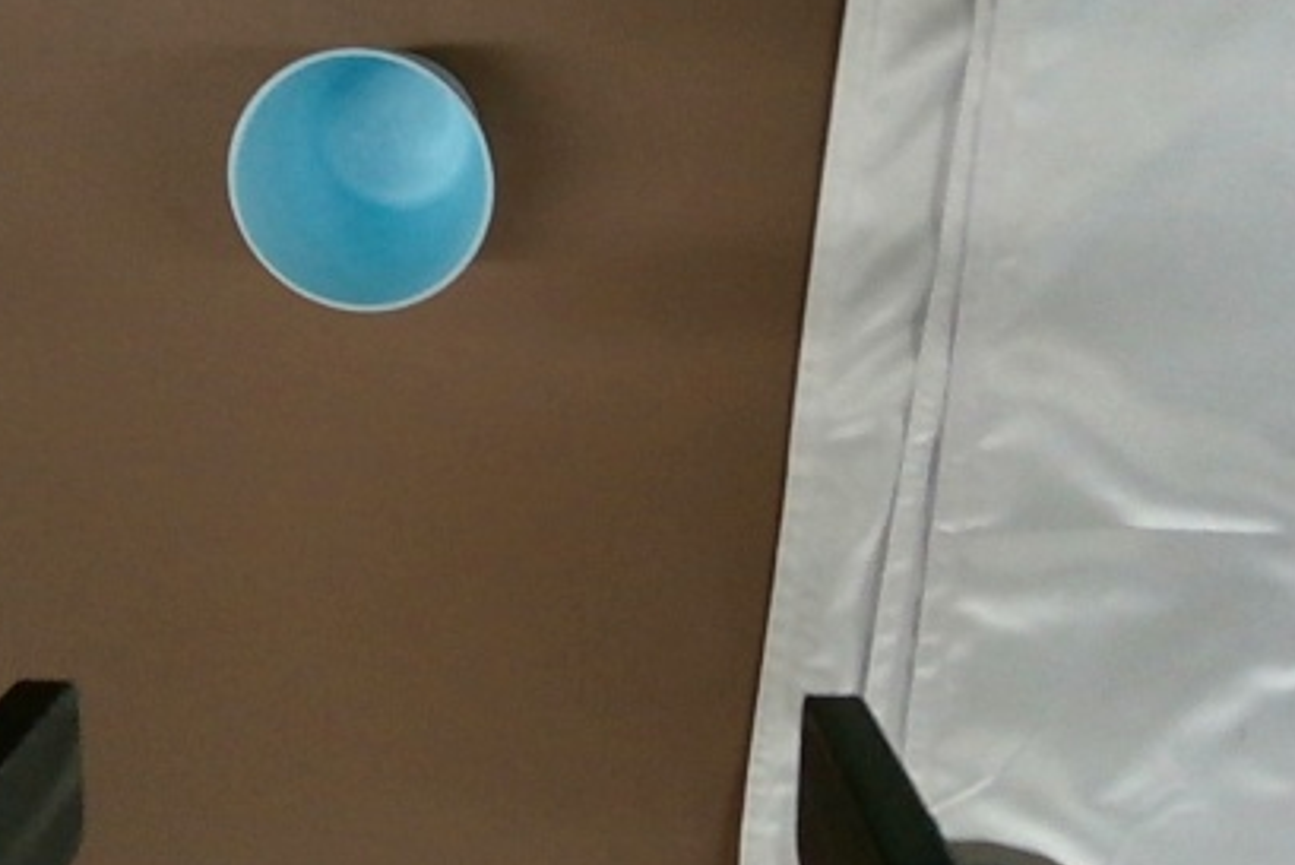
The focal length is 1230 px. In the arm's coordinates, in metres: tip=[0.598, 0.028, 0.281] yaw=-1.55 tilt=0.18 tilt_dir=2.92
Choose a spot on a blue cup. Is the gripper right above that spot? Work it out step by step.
Blue cup: pixel (362, 179)
Spot straight below the gripper: (524, 252)
Offset right in the image ≈ -0.056 m
Offset up in the image ≈ 0.028 m
Image right, in the arm's axes = (cos(yaw), sin(yaw)) = (cos(-1.55), sin(-1.55)) = (0.021, -1.000)
Image up, in the arm's axes = (-sin(yaw), cos(yaw)) = (1.000, 0.021)
Move = offset right · image right + offset up · image up = -0.056 · (0.021, -1.000) + 0.028 · (1.000, 0.021) = (0.027, 0.057) m
Target = tip + move = (0.598, 0.028) + (0.027, 0.057) = (0.625, 0.085) m
Distance to move = √(0.027² + 0.057²) = 0.063 m
Lined up (within 0.02 m)? 0.063 ≥ 0.02, so no
